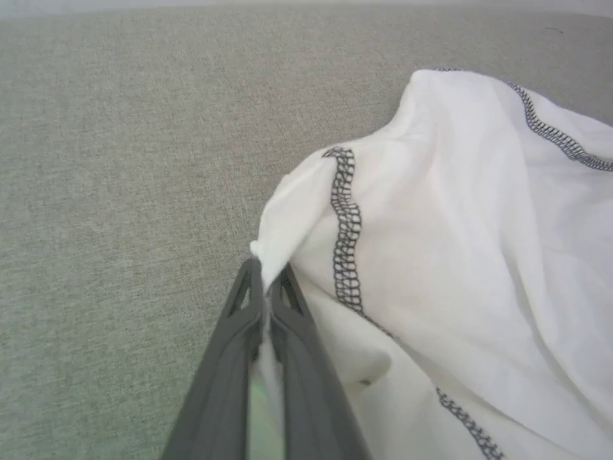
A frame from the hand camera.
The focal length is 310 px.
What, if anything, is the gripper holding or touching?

The gripper is pinching an edge of white fabric.

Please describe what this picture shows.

The picture shows a gripper at a piece of white fabric with dark decorative stitching, which lies in folds against a plain grey textured surface.

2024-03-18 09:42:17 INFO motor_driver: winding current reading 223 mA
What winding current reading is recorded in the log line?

The recorded winding current reading is 223 mA.

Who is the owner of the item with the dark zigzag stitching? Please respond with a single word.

Unknown

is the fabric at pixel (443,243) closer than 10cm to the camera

No.

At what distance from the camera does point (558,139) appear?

19.3cm.

